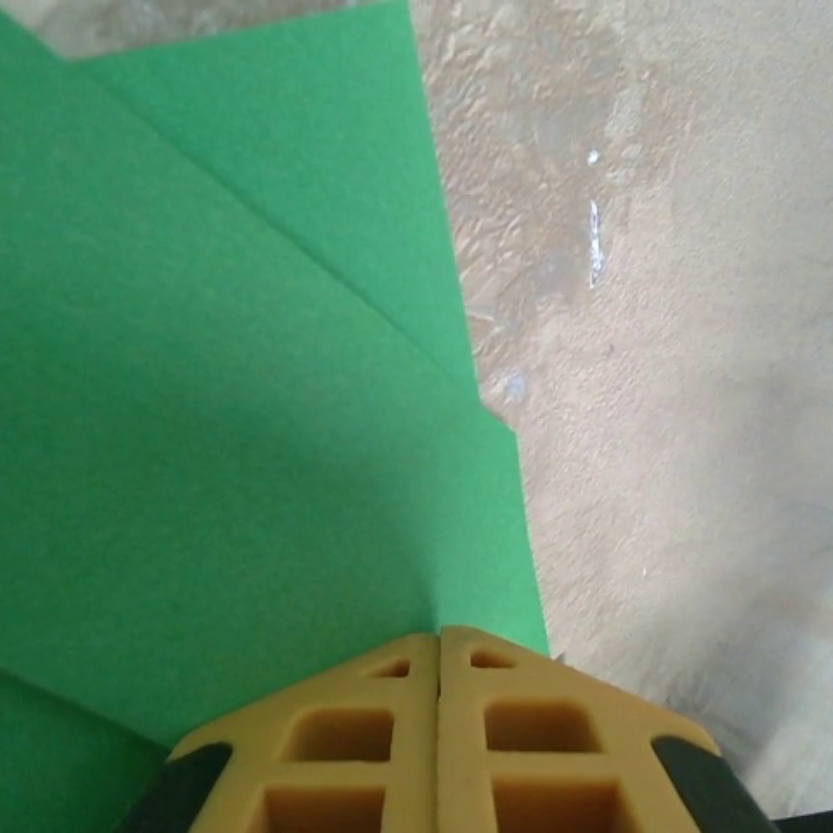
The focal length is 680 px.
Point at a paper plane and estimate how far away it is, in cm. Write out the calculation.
Pixel: (193, 434)
Opposite edges: (213, 39), (213, 715)
Apparent span = 715 - 39 = 676 px
Real span: about 6.5 cm
Distance = focal length * real span / apparent span = 680 * 6.5 / 676 = 6.5 cm
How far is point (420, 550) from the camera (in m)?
0.086
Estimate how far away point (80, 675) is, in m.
0.060
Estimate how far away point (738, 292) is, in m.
0.137
